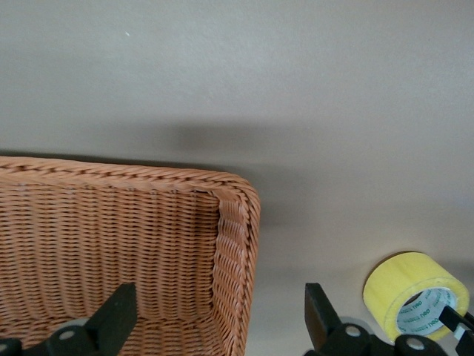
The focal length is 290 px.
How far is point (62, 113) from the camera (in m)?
0.280
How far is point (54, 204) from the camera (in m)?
0.298
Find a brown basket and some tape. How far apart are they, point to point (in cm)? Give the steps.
Brown basket: pixel (87, 228), depth ≈ 31.0 cm
Tape: pixel (409, 289), depth ≈ 33.2 cm
Gap across the image ≈ 37.1 cm
Depth gap = 33.2 - 31.0 = 2.2 cm
Straight-line distance = √(gap across the image² + depth gap²) = √(37.1² + 2.2²) = 37.2 cm
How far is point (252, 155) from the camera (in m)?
0.314
